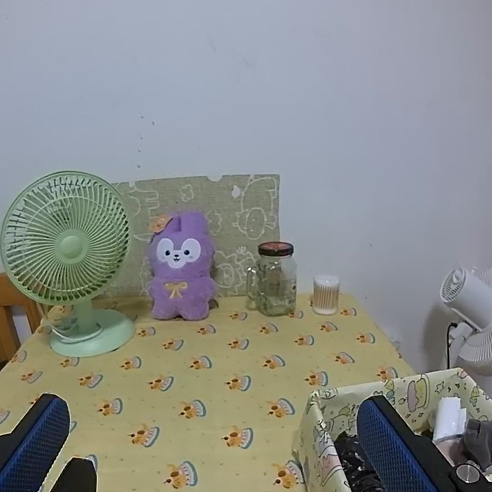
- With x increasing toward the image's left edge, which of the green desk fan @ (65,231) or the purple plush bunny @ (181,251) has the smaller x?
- The purple plush bunny
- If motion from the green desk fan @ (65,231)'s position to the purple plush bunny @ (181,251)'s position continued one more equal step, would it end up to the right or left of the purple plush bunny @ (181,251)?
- Right
